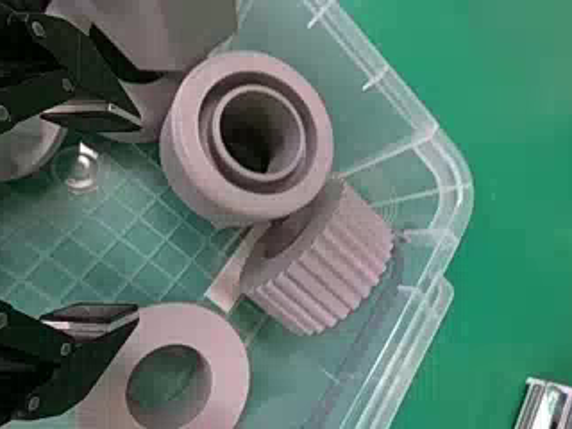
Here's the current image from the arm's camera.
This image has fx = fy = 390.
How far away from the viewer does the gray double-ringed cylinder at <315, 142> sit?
Roughly 23.7 cm from the viewpoint.
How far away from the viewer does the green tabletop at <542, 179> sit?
Roughly 50.9 cm from the viewpoint.
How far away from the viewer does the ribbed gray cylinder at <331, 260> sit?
Roughly 23.1 cm from the viewpoint.
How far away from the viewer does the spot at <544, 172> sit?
Roughly 51.3 cm from the viewpoint.
